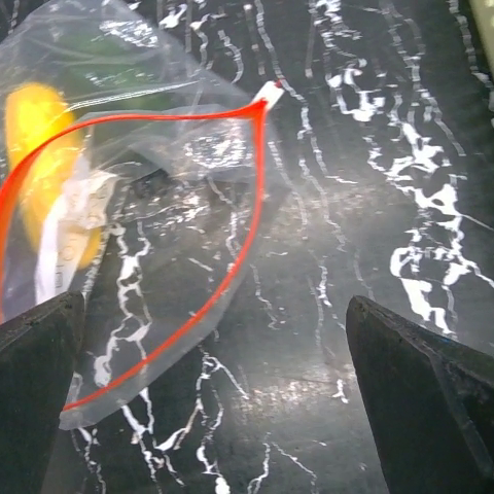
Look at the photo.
The approach-axis offset between the TCP and the zip-top bag at (133, 268) is 0.103 meters.
The left-right offset of the zip-top bag at (133, 268) with respect to the end effector is 0.057 meters to the left.
